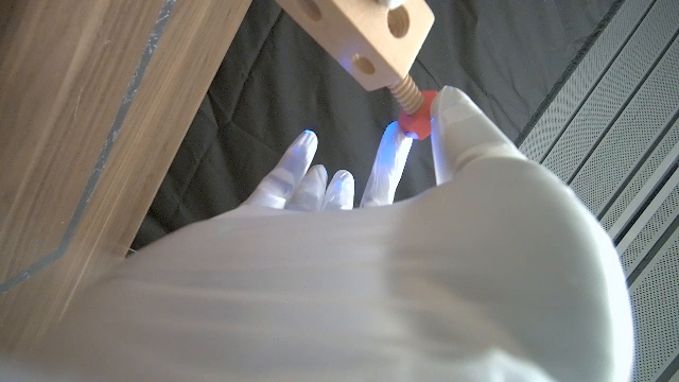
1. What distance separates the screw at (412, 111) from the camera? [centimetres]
10.4 centimetres
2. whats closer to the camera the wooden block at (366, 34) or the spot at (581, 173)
The wooden block at (366, 34)
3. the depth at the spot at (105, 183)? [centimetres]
30.8 centimetres
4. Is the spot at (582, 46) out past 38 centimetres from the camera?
Yes
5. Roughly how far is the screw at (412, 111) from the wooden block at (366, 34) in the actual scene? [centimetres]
3.7 centimetres
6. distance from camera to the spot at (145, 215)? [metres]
0.544 metres
